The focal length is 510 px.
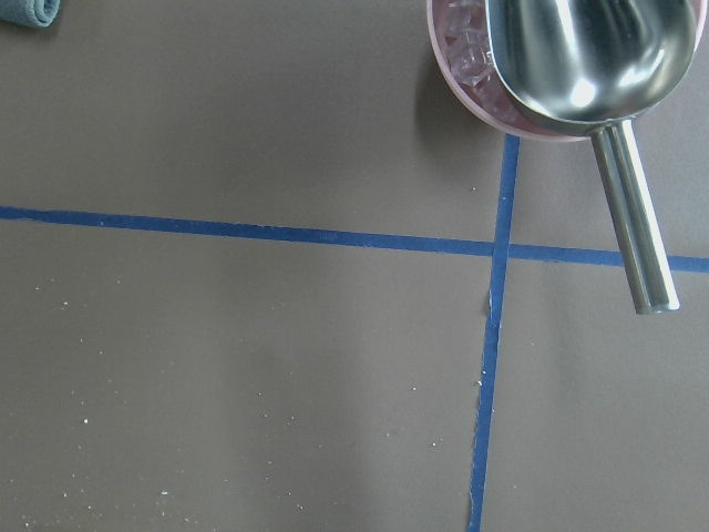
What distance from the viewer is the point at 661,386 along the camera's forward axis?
35.6 centimetres

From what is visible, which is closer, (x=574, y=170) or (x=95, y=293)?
(x=574, y=170)

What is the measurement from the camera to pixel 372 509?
376mm

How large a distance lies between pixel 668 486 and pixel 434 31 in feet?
1.130

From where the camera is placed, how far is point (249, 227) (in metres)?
0.367

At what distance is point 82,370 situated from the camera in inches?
15.09

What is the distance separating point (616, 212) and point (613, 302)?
0.127m

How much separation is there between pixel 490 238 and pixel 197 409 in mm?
246

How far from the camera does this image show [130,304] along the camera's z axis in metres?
0.377

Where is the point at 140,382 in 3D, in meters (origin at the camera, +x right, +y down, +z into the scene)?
(-0.161, 0.088, 0.381)

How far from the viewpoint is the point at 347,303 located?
0.366 metres

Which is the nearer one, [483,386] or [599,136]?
[599,136]

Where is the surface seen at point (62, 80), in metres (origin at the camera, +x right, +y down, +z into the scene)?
(-0.212, -0.133, 0.368)

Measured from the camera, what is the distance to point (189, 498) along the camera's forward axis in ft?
1.264

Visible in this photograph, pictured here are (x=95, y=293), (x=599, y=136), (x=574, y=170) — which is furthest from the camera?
(x=95, y=293)

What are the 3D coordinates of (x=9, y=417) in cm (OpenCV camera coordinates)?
(-26.5, 11.7, 39.0)

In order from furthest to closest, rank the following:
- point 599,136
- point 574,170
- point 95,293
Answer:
point 95,293
point 574,170
point 599,136

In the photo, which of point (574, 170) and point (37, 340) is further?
point (37, 340)

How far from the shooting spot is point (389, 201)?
35.9cm

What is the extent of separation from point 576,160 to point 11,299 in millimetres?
421

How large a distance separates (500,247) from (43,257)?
332 millimetres

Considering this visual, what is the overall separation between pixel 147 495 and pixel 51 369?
12.0 cm

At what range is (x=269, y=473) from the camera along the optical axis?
14.94 inches
